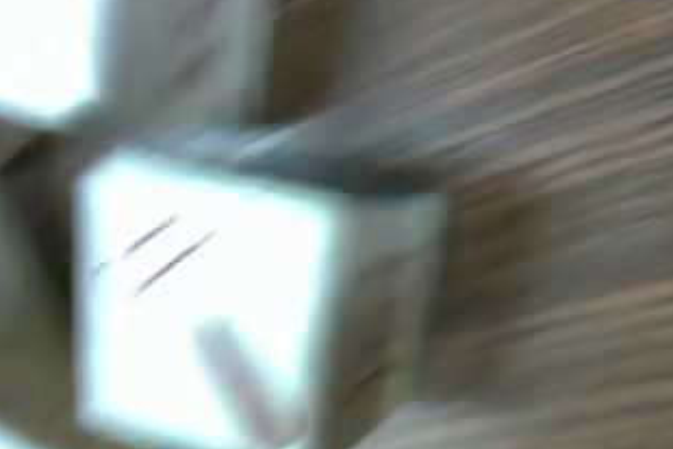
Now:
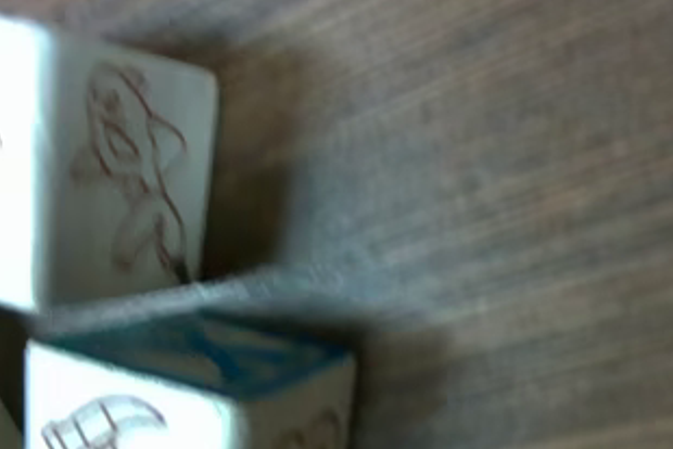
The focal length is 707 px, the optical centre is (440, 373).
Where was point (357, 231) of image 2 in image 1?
[429, 64]
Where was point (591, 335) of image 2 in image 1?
out of view
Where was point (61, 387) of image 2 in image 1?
[129, 202]
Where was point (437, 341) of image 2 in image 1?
[512, 184]
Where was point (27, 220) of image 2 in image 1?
[94, 12]
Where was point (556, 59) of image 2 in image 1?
out of view
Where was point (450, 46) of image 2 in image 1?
out of view
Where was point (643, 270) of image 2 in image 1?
out of view
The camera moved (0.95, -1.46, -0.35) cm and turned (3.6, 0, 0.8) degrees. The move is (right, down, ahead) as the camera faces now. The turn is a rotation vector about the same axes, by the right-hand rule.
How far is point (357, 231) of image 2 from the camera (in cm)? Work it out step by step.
Same point in image 1: (429, 64)
Lens distortion: small
Without the rotation = (429, 64) rotated by (-3.6, 0, -0.8) degrees = (425, 116)
Shift in y = 116 − 231 = -115 px
Pixels from centre = 116 − 373 = -257 px
Depth = (focal length × move down − pixels from centre × move ahead) / shift = (707 × (-1.46) − (-257) × (-0.35)) / (-115) = (-1032.22 − 89.95) / (-115) = -1122.17 / (-115) = 9.8 cm
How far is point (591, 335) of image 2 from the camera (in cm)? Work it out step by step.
Same point in image 1: out of view, so can't triangulate
Estimated depth ≈ 9.0 cm
